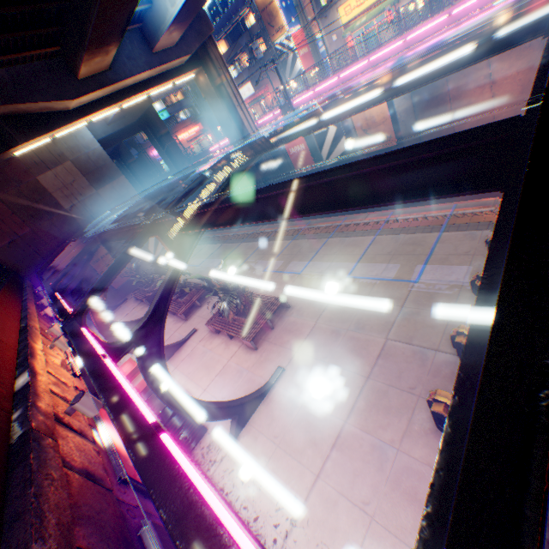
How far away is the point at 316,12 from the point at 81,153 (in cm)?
2601

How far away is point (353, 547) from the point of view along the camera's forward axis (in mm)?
5684

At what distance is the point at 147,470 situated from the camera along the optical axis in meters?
1.93

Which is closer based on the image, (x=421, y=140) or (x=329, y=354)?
(x=329, y=354)

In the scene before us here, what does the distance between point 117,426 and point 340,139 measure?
2348cm

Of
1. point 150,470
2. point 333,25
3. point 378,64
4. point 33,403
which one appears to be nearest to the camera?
point 150,470

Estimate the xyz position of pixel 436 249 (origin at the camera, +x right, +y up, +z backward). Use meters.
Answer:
(6.67, 1.04, -11.33)

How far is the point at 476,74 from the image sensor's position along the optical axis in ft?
49.5

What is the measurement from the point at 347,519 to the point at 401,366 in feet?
13.2

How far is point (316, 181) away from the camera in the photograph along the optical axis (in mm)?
3066

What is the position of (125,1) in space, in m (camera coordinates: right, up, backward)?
(-6.40, 11.75, -11.80)

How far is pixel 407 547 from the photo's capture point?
5328mm

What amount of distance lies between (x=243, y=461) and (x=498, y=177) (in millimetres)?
9245

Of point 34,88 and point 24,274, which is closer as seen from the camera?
point 34,88

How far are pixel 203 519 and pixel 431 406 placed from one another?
597 centimetres

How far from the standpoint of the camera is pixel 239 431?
906 centimetres

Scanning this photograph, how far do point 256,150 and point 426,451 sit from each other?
8.49 metres

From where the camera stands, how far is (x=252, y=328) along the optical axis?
39.9 feet

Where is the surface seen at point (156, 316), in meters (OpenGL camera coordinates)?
(-3.03, -1.07, -7.06)

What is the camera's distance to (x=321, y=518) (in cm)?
631

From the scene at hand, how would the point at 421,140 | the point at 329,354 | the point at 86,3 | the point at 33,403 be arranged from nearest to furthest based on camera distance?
1. the point at 33,403
2. the point at 329,354
3. the point at 86,3
4. the point at 421,140

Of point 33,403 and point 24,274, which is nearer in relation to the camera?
point 33,403

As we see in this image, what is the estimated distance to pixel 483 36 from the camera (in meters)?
3.62
